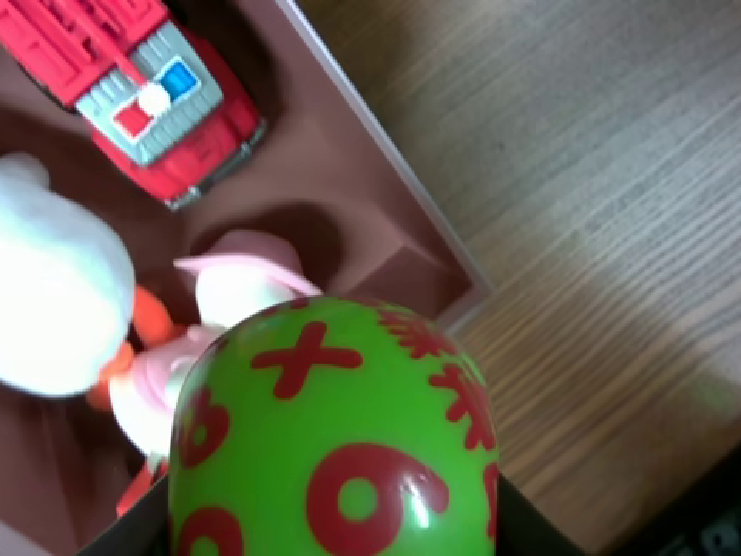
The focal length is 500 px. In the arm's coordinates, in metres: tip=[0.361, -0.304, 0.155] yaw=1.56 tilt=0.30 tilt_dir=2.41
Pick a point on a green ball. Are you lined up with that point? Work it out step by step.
Green ball: at (332, 453)
Where the gripper would land: (280, 293)
Offset right in the image ≈ -0.006 m (measured parallel to the ground, though from here the point appears right of the landing spot)
Offset up in the image ≈ 0.021 m (measured parallel to the ground, though from here the point appears below the landing spot)
Image right, in the arm's axes = (cos(yaw), sin(yaw)) = (cos(1.56), sin(1.56)) = (0.011, 1.000)
Image up, in the arm's axes = (-sin(yaw), cos(yaw)) = (-1.000, 0.011)
Move = offset right * image right + offset up * image up = -0.006 * (0.011, 1.000) + 0.021 * (-1.000, 0.011) = (-0.021, -0.006) m
New position = tip + move = (0.361, -0.304) + (-0.021, -0.006) = (0.340, -0.310) m
Distance to move = sqrt((-0.021)^2 + (-0.006)^2) = 0.022 m
Lined up (within 0.02 m)? 0.022 >= 0.02, so no
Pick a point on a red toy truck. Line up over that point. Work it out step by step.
Red toy truck: at (124, 67)
Where the gripper would land: (280, 293)
Offset right in the image ≈ -0.049 m
Offset up in the image ≈ 0.082 m
Image right, in the arm's axes = (cos(yaw), sin(yaw)) = (cos(1.56), sin(1.56)) = (0.011, 1.000)
Image up, in the arm's axes = (-sin(yaw), cos(yaw)) = (-1.000, 0.011)
Move = offset right * image right + offset up * image up = -0.049 * (0.011, 1.000) + 0.082 * (-1.000, 0.011) = (-0.083, -0.048) m
New position = tip + move = (0.361, -0.304) + (-0.083, -0.048) = (0.278, -0.352) m
Distance to move = sqrt((-0.083)^2 + (-0.048)^2) = 0.096 m
Already lined up (within 0.02 m)? 0.096 >= 0.02, so no
